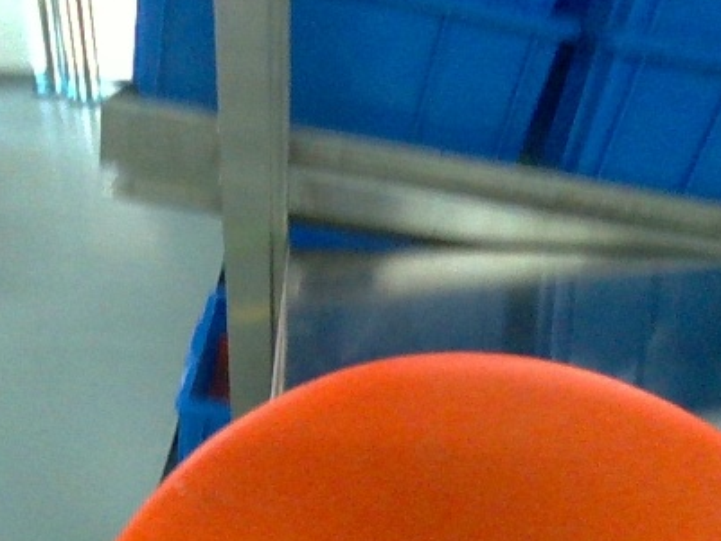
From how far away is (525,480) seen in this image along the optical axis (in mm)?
70

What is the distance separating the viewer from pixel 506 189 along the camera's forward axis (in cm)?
79.6

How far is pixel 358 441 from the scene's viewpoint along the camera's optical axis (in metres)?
0.07

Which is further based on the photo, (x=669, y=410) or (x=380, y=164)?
(x=380, y=164)

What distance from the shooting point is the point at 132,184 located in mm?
784

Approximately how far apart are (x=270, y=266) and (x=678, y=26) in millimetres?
472

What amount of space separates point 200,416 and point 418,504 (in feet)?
3.03

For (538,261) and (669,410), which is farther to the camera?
(538,261)

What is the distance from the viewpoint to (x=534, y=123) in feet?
3.01

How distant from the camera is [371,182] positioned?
2.455 feet

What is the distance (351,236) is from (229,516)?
722mm

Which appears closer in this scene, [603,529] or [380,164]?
[603,529]

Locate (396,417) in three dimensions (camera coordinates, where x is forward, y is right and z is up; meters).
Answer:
(0.072, 0.003, -0.015)

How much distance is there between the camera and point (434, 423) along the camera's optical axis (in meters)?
0.07

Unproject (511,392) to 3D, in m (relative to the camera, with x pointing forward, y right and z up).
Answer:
(0.075, 0.015, -0.013)

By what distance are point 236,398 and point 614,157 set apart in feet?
1.61

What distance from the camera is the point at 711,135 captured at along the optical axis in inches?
32.01

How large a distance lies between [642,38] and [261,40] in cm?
37.9

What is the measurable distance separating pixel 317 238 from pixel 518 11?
31.6 cm

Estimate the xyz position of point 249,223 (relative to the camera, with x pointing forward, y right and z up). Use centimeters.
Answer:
(73.1, -11.3, 4.6)

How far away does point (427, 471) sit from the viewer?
0.07m
